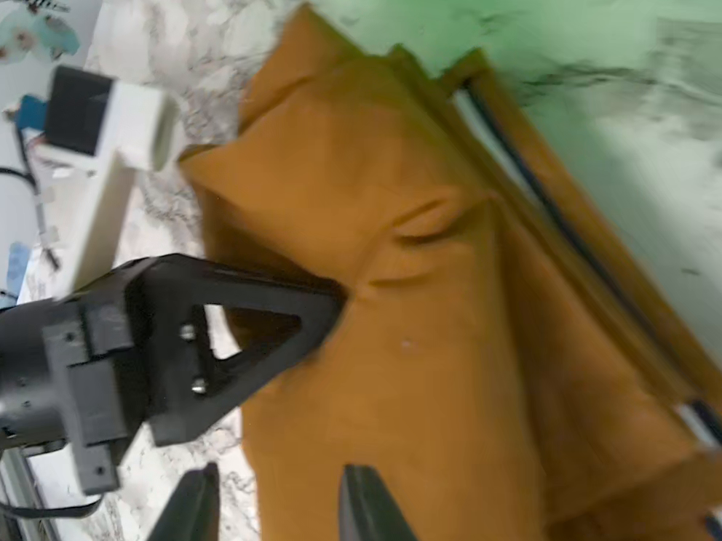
Query: Which is nearest the camera out of point (299, 147) and point (91, 515)?
Result: Point (299, 147).
Query: Which is nearest the camera out of point (124, 90) and point (540, 209)?
Result: Point (124, 90).
Query: Which is nearest the camera out of point (514, 534) and point (154, 411)?
Result: Point (514, 534).
Query: Measure point (333, 62) to point (154, 411), straight line. Report lengths in centimetres.
Result: About 14.4 centimetres.
